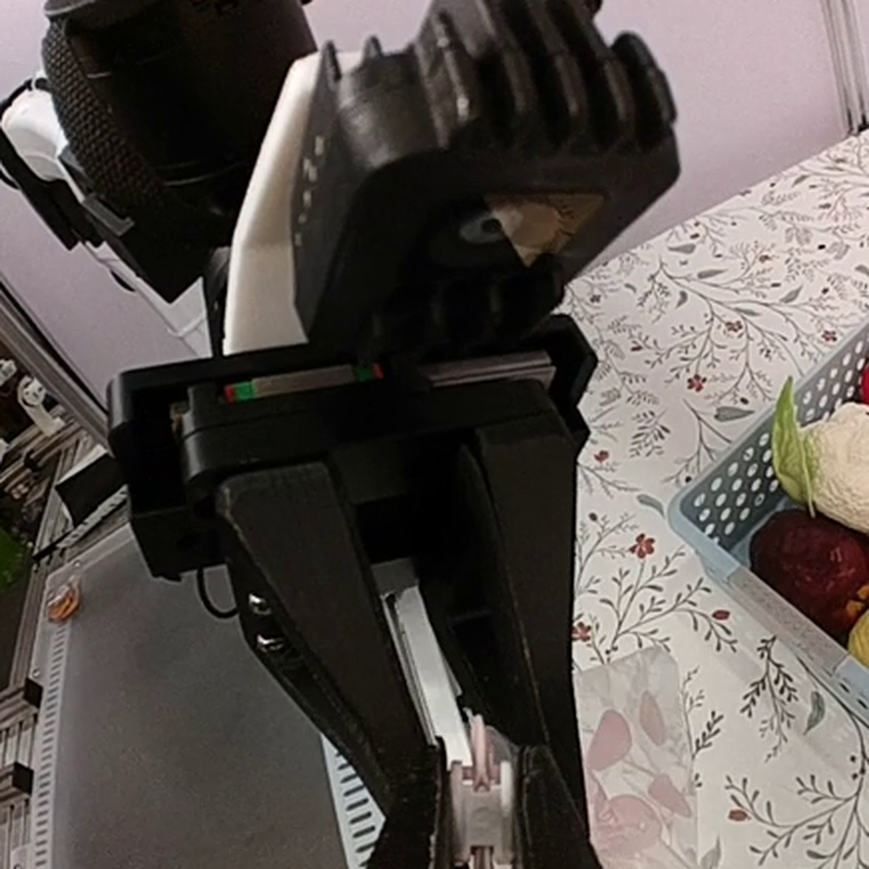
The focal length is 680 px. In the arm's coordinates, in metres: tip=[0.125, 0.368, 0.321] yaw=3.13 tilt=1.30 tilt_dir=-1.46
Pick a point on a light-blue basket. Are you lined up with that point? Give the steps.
Light-blue basket: pixel (740, 497)
Going straight down, the gripper lands at: (482, 770)
Offset right in the picture ≈ 0.069 m
Offset up in the picture ≈ 0.242 m
Picture right, in the arm's axes = (cos(yaw), sin(yaw)) = (cos(3.13), sin(3.13)) = (-1.000, 0.012)
Picture up, in the arm's axes = (-sin(yaw), cos(yaw)) = (-0.012, -1.000)
Move = offset right × picture right + offset up × picture up = 0.069 × (-1.000, 0.012) + 0.242 × (-0.012, -1.000) = (-0.072, -0.241) m
New position = tip + move = (0.125, 0.368) + (-0.072, -0.241) = (0.053, 0.127) m
Length of the move = √((-0.072)² + (-0.241)²) = 0.252 m
Lined up (within 0.02 m)? 0.252 ≥ 0.02, so no
